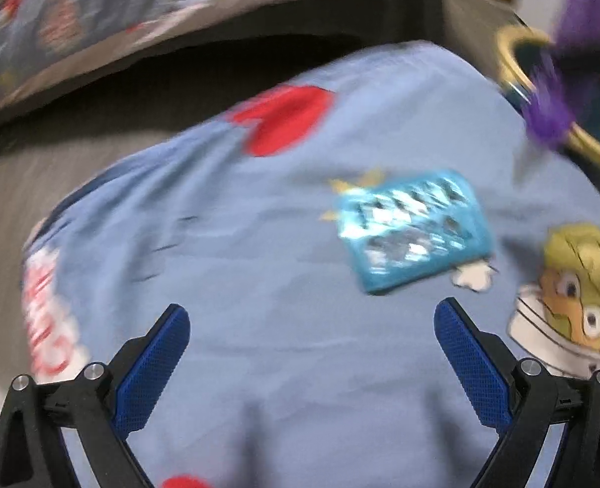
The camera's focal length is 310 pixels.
Of the point at (322, 101) and the blue blister pack at (413, 229), the more distant from the viewpoint is the point at (322, 101).
Along the camera's viewing axis, the cartoon sheet at (264, 289) is 194 millimetres out.
Measured from the camera, the point at (253, 177) is 225 millimetres away.
